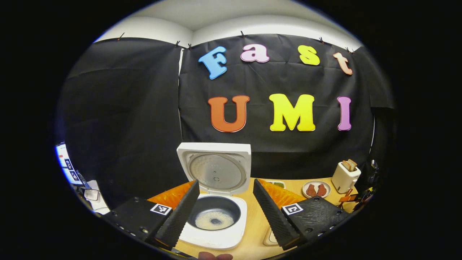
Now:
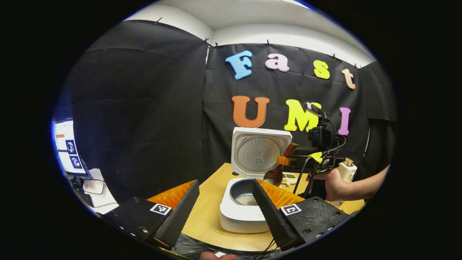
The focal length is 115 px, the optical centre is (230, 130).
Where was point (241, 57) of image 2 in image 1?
[214, 55]
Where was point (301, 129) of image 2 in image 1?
[291, 128]
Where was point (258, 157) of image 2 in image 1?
[214, 175]
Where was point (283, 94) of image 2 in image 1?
[265, 88]
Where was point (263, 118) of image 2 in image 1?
[244, 119]
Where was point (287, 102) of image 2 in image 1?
[271, 97]
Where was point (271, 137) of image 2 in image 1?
[220, 154]
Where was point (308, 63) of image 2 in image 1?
[292, 49]
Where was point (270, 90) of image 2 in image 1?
[250, 86]
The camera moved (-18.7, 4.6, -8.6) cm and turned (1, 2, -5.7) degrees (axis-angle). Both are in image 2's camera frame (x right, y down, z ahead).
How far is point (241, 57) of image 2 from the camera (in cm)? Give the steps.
In image 1: (214, 55)
Lens distortion: too large to triangulate
Estimated depth ≈ 86.3 cm
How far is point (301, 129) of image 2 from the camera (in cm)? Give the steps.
In image 1: (291, 128)
Lens distortion: too large to triangulate
Estimated depth ≈ 81.0 cm
